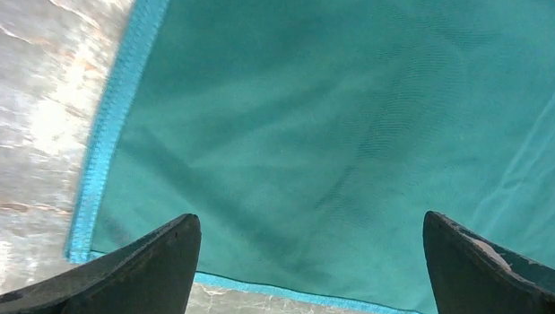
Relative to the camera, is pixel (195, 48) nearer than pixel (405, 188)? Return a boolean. true
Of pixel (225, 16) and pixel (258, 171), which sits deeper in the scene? pixel (258, 171)
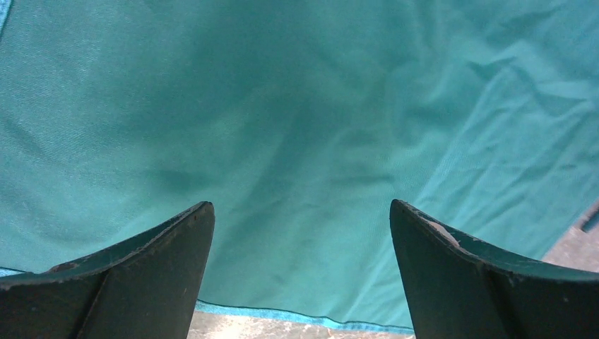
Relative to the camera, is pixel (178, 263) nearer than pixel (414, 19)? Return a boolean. true
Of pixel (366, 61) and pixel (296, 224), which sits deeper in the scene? pixel (296, 224)
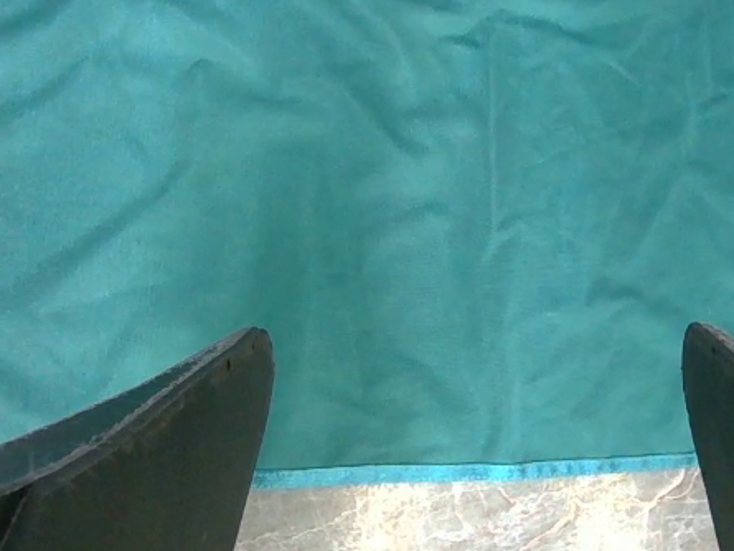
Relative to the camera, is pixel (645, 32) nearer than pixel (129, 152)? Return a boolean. false
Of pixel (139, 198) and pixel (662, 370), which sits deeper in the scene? pixel (662, 370)
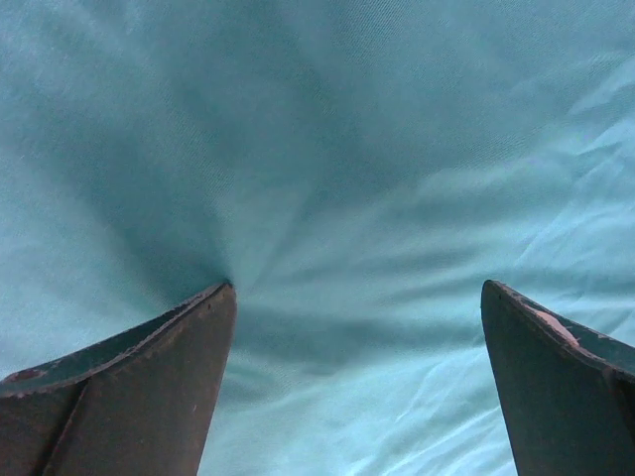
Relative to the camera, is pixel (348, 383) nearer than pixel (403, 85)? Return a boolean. false
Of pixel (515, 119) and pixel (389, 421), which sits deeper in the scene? pixel (389, 421)
